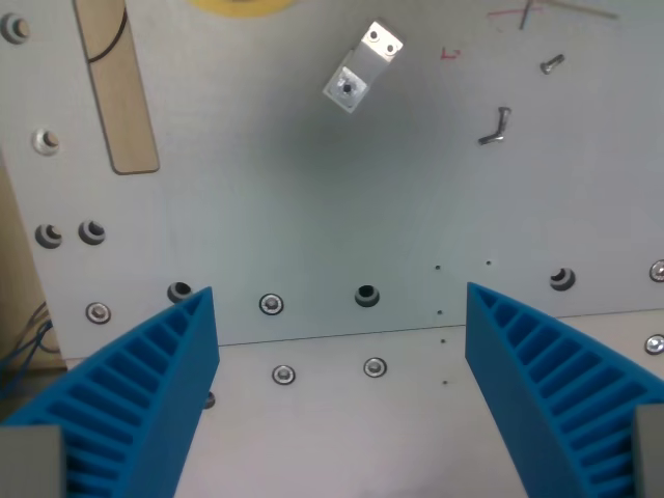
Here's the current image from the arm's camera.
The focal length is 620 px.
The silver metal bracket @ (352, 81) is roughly 21 millimetres across.
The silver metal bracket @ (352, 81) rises 29 millimetres from the table.
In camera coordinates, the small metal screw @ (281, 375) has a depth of 473 millimetres.
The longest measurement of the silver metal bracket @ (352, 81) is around 52 millimetres.
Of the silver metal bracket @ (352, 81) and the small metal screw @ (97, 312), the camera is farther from the small metal screw.
